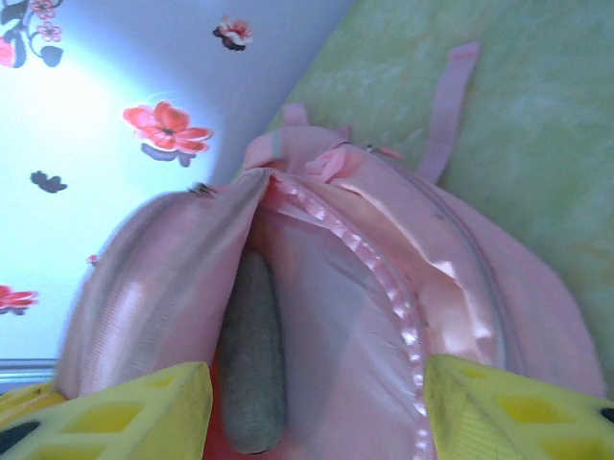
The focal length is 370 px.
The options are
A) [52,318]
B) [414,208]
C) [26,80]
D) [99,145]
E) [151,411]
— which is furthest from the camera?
[52,318]

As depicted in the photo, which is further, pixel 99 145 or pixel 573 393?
pixel 99 145

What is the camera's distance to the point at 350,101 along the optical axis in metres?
0.408

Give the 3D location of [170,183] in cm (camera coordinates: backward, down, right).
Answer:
(-56.6, -7.2, -21.2)

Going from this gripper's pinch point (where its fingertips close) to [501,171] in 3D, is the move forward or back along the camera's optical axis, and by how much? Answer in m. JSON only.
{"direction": "forward", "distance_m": 0.175}

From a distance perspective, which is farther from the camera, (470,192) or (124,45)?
(124,45)

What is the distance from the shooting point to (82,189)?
1.721 ft

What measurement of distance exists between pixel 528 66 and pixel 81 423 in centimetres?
32.5

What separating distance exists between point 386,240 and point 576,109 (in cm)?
15.7

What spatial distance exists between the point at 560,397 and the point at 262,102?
0.511 meters

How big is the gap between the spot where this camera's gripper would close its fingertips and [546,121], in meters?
0.251

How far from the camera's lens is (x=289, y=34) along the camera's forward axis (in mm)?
466

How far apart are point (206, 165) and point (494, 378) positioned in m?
0.541

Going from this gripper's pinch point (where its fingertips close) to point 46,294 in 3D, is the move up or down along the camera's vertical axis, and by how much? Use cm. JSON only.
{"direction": "down", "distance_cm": 7.5}

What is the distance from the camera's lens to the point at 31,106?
0.428 meters

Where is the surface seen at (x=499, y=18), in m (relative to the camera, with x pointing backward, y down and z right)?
(-0.295, -0.169, 0.151)

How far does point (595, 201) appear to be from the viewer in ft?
0.729

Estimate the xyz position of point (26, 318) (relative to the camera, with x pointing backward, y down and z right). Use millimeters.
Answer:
(-665, 159, -510)

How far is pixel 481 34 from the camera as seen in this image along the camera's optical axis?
304mm

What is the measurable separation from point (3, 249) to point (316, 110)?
505 mm

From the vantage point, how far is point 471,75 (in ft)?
0.993

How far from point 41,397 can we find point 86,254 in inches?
20.04

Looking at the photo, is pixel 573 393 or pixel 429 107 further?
pixel 429 107

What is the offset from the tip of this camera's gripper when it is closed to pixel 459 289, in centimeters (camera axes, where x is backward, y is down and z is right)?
(-9.3, -0.7, 7.3)

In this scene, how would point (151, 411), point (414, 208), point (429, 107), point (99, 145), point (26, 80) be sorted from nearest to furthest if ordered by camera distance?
point (151, 411)
point (414, 208)
point (429, 107)
point (26, 80)
point (99, 145)

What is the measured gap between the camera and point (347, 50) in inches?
16.94

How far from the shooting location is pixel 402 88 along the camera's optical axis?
0.355 metres
